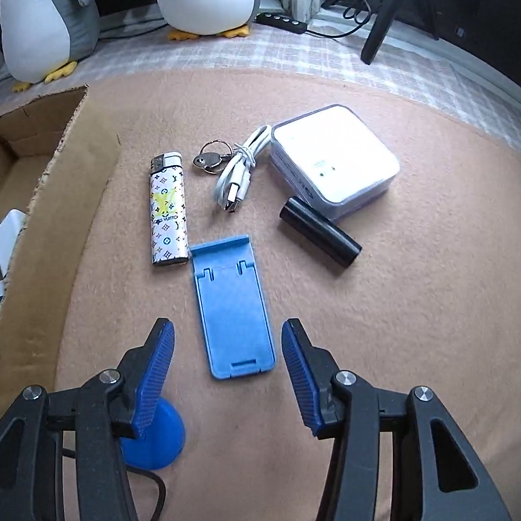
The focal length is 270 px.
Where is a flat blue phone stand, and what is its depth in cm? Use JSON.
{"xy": [232, 302], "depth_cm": 15.0}
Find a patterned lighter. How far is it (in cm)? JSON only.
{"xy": [167, 213], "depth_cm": 16.5}
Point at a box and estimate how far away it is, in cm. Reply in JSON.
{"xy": [23, 231], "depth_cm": 10.9}
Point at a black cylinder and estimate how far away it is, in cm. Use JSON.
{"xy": [320, 231], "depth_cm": 14.6}
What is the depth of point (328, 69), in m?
0.22
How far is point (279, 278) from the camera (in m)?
0.15
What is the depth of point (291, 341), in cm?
10.3
